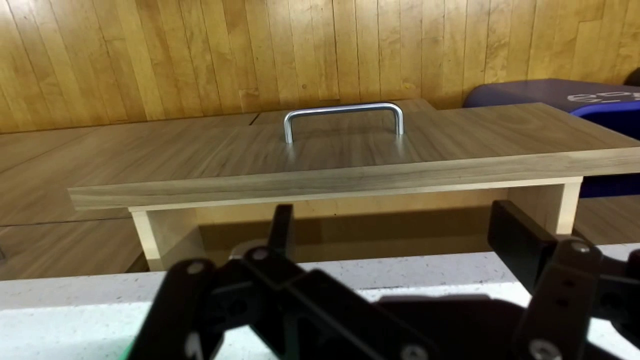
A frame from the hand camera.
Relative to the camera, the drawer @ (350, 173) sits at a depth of 28 cm.
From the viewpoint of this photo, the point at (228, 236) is 42 cm away.
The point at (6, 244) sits 44 cm from the camera.
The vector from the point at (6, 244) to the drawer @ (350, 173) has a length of 44 cm.
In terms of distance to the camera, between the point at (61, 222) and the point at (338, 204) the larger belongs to the point at (61, 222).
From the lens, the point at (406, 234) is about 41 cm away.
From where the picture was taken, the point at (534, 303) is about 9 cm away.
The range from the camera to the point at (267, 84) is 101 cm.
